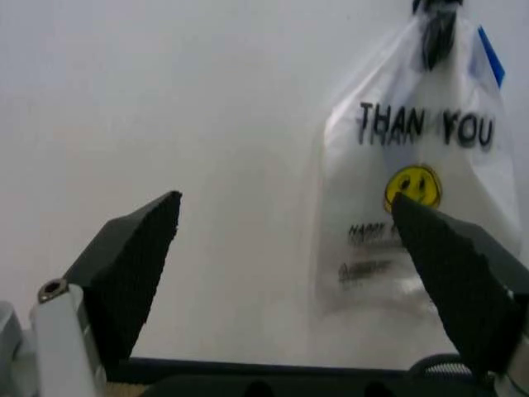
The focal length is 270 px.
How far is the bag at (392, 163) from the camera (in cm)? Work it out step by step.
Real span: about 28.7 cm
Edge pixels: (323, 159), (512, 170)
Apparent span = sqrt((512 - 323)^2 + (170 - 159)^2) = 189 px
Distance from the camera = focal length * real span / apparent span = 270 * 28.7 / 189 = 41.0 cm
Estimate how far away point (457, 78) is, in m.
0.393
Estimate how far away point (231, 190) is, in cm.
46.3
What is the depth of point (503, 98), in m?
0.427
